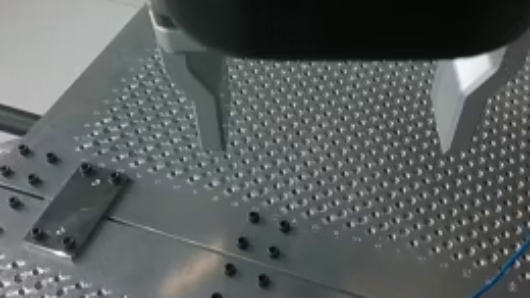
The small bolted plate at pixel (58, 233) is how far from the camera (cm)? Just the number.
54.5

